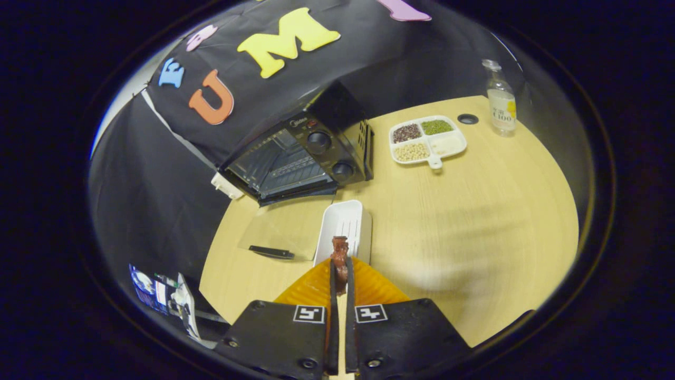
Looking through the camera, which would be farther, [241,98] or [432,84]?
[241,98]

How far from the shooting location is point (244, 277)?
0.36 meters

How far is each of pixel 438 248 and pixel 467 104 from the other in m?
0.46

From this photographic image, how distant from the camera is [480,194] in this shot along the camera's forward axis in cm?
20.6

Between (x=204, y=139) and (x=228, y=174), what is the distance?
669mm

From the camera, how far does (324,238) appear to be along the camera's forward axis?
10.37 inches

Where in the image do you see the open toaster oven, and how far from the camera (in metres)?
(295, 158), 0.475 metres

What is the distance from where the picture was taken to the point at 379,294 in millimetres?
87

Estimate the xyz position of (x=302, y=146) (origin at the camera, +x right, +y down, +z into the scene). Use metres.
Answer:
(-0.063, -0.093, 0.264)

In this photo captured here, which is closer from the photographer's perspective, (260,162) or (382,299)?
(382,299)

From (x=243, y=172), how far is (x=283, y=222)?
19.1 cm

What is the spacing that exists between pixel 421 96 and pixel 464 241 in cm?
54.5

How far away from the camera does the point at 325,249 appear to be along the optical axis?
255 mm

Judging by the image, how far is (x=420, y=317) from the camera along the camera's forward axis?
54 millimetres

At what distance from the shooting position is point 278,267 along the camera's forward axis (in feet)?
1.08

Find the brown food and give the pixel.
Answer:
(340, 253)

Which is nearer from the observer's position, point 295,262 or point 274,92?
point 295,262

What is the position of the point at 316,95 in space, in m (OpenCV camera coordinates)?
(-0.043, -0.194, 0.240)

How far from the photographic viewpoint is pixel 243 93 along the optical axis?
19.61 inches
